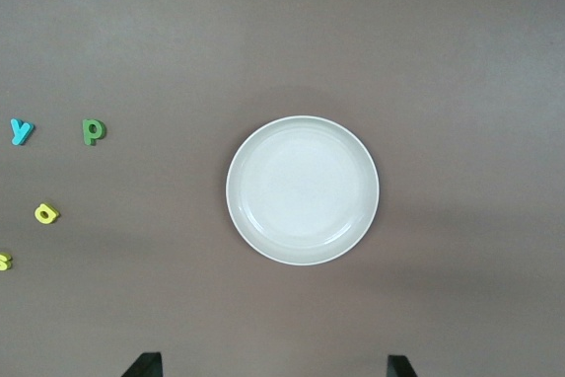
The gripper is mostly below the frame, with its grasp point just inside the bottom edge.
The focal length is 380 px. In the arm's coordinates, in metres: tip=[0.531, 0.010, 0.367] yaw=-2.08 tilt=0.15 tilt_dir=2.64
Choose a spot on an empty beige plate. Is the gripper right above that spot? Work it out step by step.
Empty beige plate: at (303, 191)
Going straight down, the gripper lands at: (291, 196)
Error right in the picture ≈ 0.016 m
Error up in the picture ≈ 0.007 m
Picture right, in the arm's axes = (cos(yaw), sin(yaw)) = (cos(-2.08), sin(-2.08)) = (-0.487, -0.873)
Picture up, in the arm's axes = (-sin(yaw), cos(yaw)) = (0.873, -0.487)
Move = error right · picture right + error up · picture up = 0.016 · (-0.487, -0.873) + 0.007 · (0.873, -0.487) = (-0.002, -0.017) m
New position = tip + move = (0.531, 0.010) + (-0.002, -0.017) = (0.529, -0.007) m
Length of the move = √((-0.002)² + (-0.017)²) = 0.017 m
Lined up (within 0.02 m)? 0.017 < 0.02, so yes
